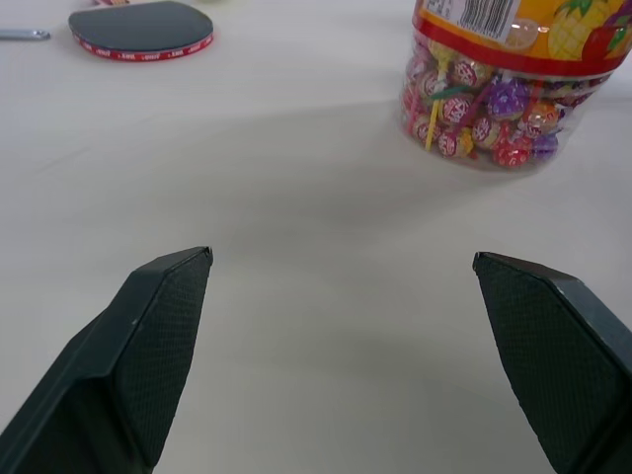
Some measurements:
### Is the spot at pixel (544, 64) more remote from the camera than the spot at pixel (550, 429)? True or false?
true

### Which is closest to the camera between the spot at pixel (105, 55) and the spot at pixel (554, 362)? Use a full sentence.
Comparing the spot at pixel (105, 55) with the spot at pixel (554, 362), the nearer to the camera is the spot at pixel (554, 362).

### Could you estimate how far the spot at pixel (498, 131) is from the camera? Use a full sentence.
In this image, the depth of the spot at pixel (498, 131) is roughly 24.7 cm.

